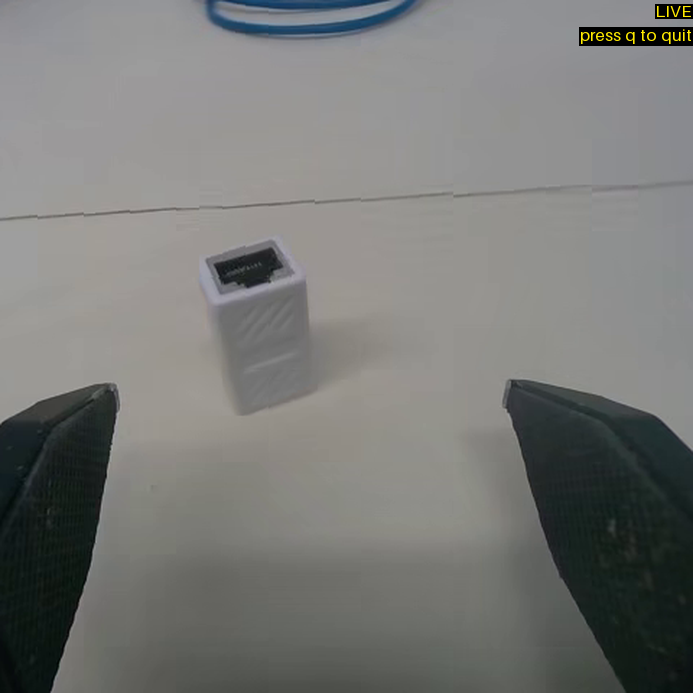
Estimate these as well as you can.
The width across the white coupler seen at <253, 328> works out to 0.020m.
